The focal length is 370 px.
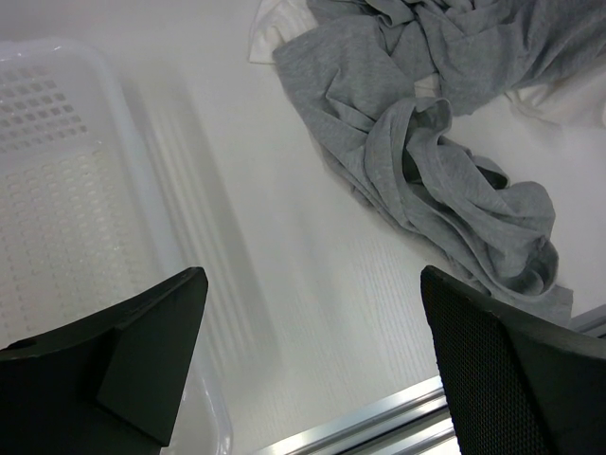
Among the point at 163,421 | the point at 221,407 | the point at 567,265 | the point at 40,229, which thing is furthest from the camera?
the point at 567,265

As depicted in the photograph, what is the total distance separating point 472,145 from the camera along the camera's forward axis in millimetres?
436

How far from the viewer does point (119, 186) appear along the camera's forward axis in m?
0.360

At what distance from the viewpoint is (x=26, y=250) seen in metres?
0.338

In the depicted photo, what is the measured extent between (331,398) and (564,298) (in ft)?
0.904

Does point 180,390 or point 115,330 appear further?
point 180,390

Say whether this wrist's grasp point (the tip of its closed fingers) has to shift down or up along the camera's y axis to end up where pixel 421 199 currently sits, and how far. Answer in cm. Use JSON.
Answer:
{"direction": "up", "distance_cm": 4.7}

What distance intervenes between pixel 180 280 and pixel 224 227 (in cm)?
25.1

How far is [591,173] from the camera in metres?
0.455

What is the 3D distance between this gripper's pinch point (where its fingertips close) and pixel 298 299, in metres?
0.229

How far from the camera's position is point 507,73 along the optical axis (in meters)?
0.407

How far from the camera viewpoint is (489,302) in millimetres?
102

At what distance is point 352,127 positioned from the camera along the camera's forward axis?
392 millimetres

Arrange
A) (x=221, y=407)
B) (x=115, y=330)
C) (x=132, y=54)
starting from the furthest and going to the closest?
(x=132, y=54) > (x=221, y=407) > (x=115, y=330)

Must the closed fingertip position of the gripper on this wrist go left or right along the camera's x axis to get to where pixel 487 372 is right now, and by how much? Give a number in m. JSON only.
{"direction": "right", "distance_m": 0.044}

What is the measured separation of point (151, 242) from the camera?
0.265 meters

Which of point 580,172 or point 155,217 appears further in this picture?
point 580,172

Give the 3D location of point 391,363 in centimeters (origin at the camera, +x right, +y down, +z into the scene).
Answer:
(8.5, 13.7, 37.3)

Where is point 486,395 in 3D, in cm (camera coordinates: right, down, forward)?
(4.5, 4.2, 9.3)

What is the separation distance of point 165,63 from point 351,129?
216 millimetres

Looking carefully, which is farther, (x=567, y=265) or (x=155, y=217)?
(x=567, y=265)

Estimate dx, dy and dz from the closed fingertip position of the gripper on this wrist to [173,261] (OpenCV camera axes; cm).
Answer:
(-9.6, 0.4, 11.2)

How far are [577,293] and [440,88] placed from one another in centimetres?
28.3

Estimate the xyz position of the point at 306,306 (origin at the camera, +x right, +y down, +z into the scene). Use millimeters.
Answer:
(-2, 79, 371)

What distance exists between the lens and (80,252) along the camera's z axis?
34.6 cm

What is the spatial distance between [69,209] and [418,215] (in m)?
0.339

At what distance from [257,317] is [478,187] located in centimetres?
24.4
